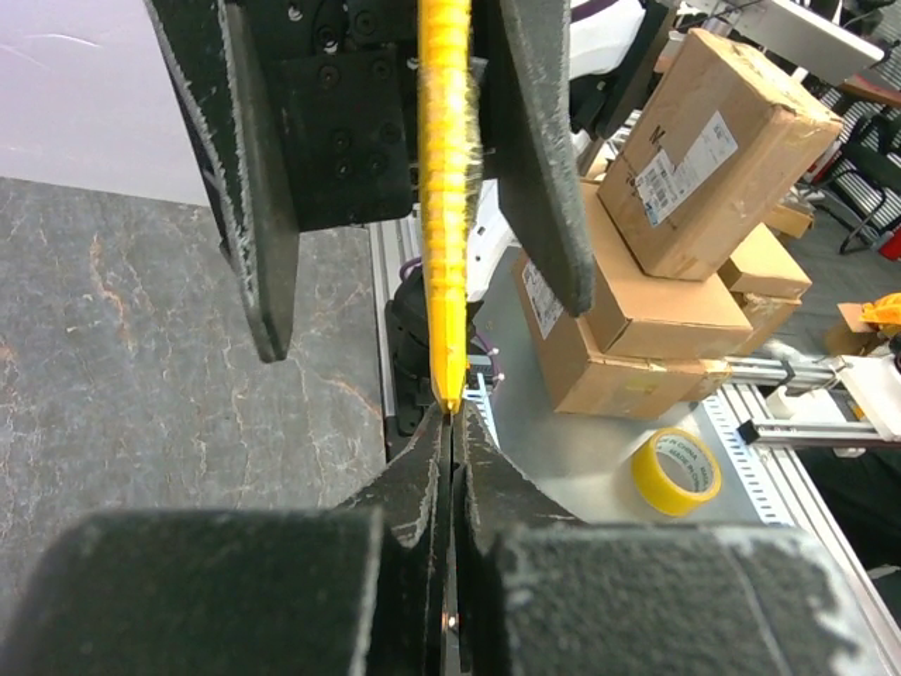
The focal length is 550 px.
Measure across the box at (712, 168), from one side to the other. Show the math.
Actual size ≈ 18.1 cm
Opposite edges: (645, 110), (765, 213)
Size in pixels = √((765 − 645)² + (213 − 110)²) = 158 px
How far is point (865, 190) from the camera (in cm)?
354.8
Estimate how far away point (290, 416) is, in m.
0.582
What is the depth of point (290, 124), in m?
0.163
